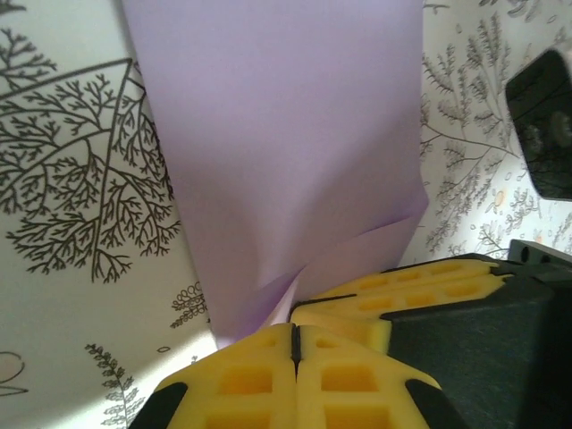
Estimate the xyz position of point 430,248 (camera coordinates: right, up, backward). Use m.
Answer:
(0.066, -0.015, -0.162)

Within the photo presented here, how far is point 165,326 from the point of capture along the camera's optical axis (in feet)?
0.297

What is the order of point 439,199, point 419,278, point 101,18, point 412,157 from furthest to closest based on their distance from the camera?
point 439,199 → point 412,157 → point 419,278 → point 101,18

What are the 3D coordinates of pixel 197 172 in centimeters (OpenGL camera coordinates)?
(-2.2, 1.0, -8.5)

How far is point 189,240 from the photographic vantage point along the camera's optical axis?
88 mm

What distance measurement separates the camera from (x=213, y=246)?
0.093 meters

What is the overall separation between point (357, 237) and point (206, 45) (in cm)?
8.1

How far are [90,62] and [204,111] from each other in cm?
2.5

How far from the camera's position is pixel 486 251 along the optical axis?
0.203m

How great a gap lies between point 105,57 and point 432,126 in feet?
0.385

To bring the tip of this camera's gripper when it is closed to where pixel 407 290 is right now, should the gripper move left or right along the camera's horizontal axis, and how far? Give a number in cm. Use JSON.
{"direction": "right", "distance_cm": 3.4}

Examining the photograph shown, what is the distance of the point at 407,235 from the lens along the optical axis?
0.146 m

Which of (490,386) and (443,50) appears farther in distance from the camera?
(443,50)

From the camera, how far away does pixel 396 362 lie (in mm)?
70

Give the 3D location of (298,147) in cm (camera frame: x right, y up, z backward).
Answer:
(0.3, 2.0, -10.1)

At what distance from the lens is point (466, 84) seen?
14.6 centimetres

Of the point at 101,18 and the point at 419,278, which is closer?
the point at 101,18

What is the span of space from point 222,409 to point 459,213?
15.2 cm

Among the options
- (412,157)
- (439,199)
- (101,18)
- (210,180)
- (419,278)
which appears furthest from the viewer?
(439,199)

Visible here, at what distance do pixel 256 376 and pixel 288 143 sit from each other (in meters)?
0.061

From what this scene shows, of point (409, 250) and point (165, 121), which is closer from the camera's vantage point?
point (165, 121)

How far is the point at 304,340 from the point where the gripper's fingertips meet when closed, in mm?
15

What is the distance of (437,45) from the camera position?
12.8 centimetres

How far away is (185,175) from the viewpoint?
0.083 meters

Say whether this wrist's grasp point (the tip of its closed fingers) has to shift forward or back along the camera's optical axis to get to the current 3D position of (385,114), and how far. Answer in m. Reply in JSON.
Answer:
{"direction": "forward", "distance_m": 0.027}

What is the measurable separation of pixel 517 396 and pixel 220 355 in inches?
2.77

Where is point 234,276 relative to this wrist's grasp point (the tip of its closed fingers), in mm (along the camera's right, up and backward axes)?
(-17, 17, -6)
